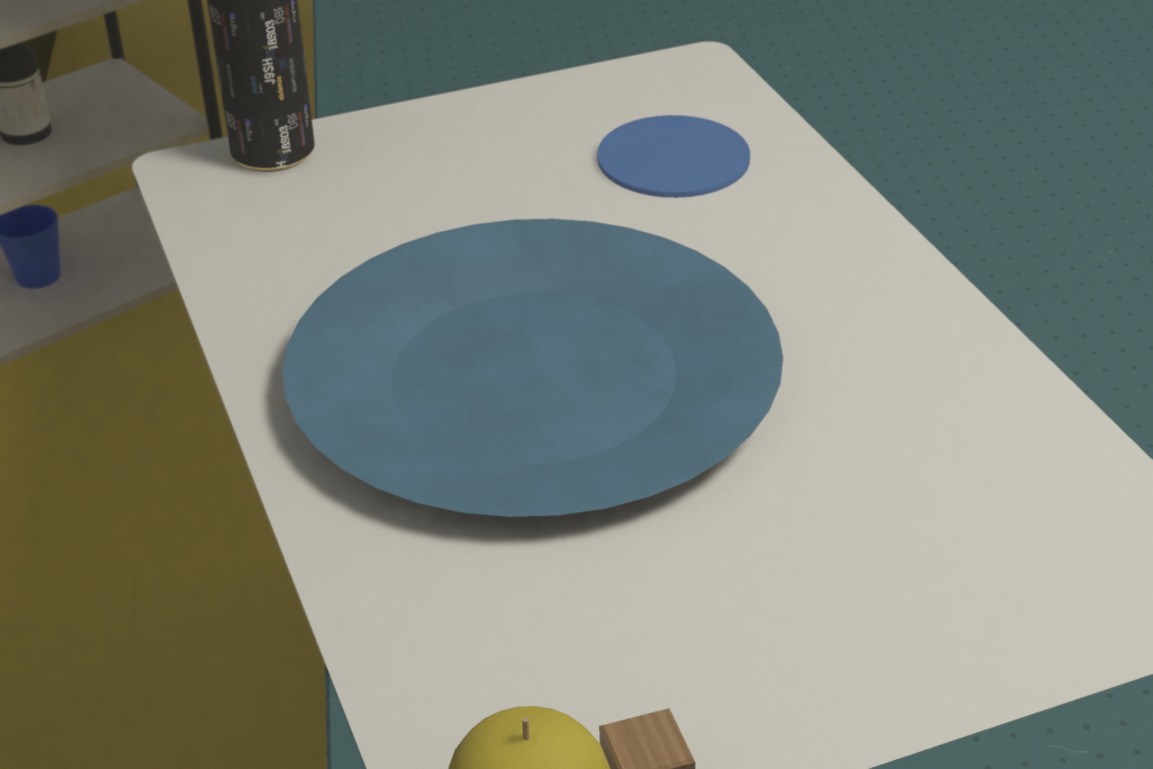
i need the depth for the coaster at x=674, y=156 Answer: It's roughly 1.122 m from the lens.
i need the depth for the plate at x=532, y=367 Answer: It's roughly 0.949 m from the lens.
i need the depth for the point at x=751, y=440 Answer: It's roughly 0.904 m from the lens.
i need the depth for the point at x=240, y=664 Answer: It's roughly 1.940 m from the lens.
i need the depth for the point at x=516, y=264 Answer: It's roughly 1.017 m from the lens.
i need the depth for the point at x=744, y=354 Answer: It's roughly 0.939 m from the lens.
In this photo, does the point at x=1127, y=185 lie less than 0.52 m from the point the shot was taken from? Write 1 for yes and 0 for no. Answer: 0
What's the straight distance from the coaster at x=674, y=156 over to the plate at x=532, y=367? Answer: They're about 0.233 m apart.
